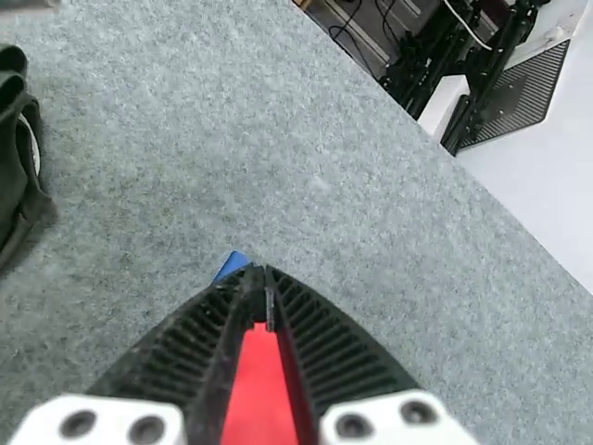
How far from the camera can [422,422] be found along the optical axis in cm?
7.7

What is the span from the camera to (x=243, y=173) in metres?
0.32

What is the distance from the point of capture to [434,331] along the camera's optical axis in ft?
1.11

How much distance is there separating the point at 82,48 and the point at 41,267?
154 millimetres

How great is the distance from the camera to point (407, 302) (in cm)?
33.7

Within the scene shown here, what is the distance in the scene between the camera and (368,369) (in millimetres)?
91

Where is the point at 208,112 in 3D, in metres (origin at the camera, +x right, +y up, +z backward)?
(-0.063, 0.081, -0.317)

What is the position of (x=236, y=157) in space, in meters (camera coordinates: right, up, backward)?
(-0.041, 0.048, -0.318)

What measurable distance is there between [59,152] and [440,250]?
298mm

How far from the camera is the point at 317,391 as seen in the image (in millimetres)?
86

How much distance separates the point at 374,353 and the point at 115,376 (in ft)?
0.18

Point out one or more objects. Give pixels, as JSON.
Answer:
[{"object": "blue shirt", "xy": [233, 264]}]

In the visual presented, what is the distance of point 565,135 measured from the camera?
77.0cm

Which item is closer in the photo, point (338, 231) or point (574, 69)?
point (338, 231)

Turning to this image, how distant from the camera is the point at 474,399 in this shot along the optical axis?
0.34 m

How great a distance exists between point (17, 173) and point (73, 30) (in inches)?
4.45

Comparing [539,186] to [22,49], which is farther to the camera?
[539,186]

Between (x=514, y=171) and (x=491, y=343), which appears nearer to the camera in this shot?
(x=491, y=343)
